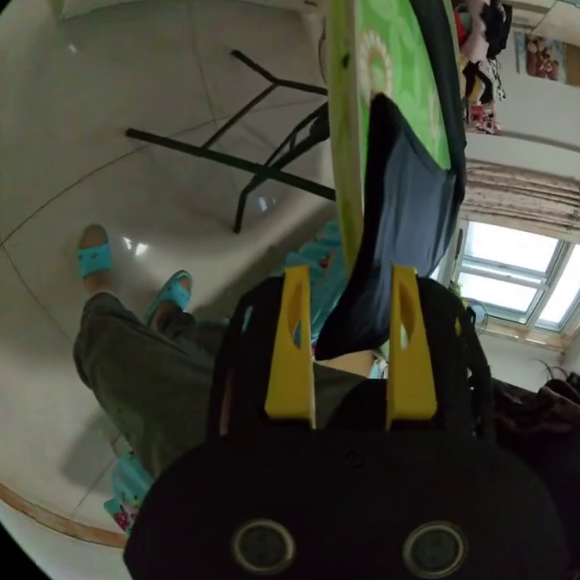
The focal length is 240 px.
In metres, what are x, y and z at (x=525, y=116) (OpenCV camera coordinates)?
(2.450, -1.900, 1.303)

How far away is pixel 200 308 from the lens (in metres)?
1.162

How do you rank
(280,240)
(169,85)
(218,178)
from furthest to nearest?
(280,240) → (218,178) → (169,85)

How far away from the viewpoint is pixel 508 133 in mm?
1566

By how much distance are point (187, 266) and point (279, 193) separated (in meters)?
0.684

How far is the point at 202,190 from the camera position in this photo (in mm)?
1034

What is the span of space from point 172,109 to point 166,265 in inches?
25.94

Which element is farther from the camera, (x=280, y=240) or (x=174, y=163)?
(x=280, y=240)

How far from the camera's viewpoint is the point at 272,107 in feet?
3.811

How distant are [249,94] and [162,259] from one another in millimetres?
922

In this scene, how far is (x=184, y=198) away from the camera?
0.980 m

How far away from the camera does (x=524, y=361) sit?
116.21 inches

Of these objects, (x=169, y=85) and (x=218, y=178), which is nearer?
(x=169, y=85)

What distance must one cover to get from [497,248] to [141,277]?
4372 mm

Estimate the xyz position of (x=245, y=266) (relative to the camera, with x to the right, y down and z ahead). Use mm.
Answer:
(-246, -123, 1321)

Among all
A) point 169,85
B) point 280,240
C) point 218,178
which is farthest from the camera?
point 280,240

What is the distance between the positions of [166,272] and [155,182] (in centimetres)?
37.6

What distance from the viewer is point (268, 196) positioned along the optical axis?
4.334ft

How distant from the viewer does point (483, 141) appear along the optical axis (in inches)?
69.68

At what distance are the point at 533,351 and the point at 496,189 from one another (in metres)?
3.467

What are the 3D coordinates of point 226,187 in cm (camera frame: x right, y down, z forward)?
(-32.8, -49.0, 111.8)

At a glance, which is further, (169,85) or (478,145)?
(478,145)

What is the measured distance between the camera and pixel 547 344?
2.712 metres
